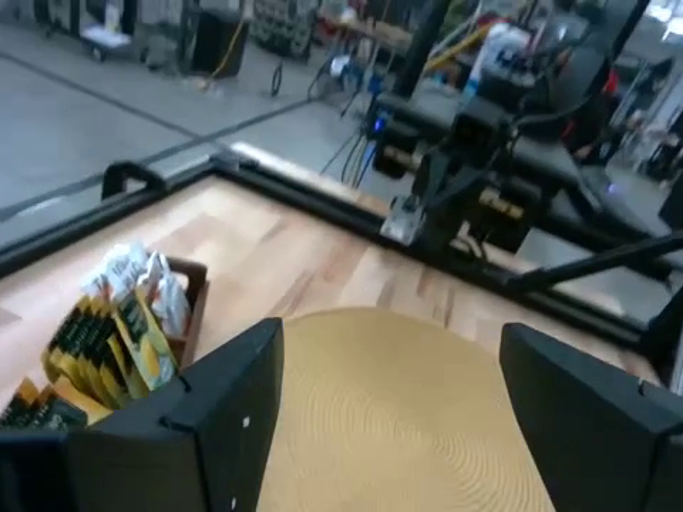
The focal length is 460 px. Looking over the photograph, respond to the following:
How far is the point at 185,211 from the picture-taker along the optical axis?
606 millimetres

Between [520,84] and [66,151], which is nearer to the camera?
[520,84]

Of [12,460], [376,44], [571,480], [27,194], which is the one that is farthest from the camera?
[376,44]

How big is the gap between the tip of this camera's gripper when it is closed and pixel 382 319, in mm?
427

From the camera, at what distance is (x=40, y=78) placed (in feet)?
10.531

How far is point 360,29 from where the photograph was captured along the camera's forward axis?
3.780m

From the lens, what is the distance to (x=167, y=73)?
13.543 ft

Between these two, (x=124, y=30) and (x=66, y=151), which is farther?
(x=124, y=30)

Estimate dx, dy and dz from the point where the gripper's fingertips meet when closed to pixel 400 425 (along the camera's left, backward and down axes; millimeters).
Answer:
(-39, -296, 131)

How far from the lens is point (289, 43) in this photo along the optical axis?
13.952ft

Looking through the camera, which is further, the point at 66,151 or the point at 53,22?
the point at 53,22

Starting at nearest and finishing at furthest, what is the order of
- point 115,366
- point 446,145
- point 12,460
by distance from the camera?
point 12,460
point 115,366
point 446,145

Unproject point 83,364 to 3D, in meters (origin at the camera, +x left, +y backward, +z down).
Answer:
(0.169, -0.304, 0.071)

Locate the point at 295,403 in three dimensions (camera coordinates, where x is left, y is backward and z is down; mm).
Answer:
(39, -394, 126)

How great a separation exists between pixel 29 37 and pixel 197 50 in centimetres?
133.2

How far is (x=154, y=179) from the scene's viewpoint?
0.606 m

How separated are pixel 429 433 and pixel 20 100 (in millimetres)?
3318

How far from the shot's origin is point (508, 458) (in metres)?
0.408

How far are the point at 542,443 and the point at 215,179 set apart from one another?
681 millimetres

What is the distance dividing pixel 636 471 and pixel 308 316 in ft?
1.457

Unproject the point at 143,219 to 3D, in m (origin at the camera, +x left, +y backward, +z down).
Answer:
(0.238, -0.561, -0.044)

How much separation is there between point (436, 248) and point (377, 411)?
328mm

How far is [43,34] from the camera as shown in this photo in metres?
4.009

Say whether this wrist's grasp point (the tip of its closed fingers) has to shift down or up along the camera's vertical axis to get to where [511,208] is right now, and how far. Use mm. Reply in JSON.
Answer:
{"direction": "up", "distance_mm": 74}

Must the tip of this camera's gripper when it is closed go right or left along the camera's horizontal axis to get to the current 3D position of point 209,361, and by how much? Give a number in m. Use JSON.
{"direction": "left", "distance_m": 0.037}

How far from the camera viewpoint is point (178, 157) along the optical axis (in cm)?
283.6

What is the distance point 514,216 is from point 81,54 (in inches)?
174.90
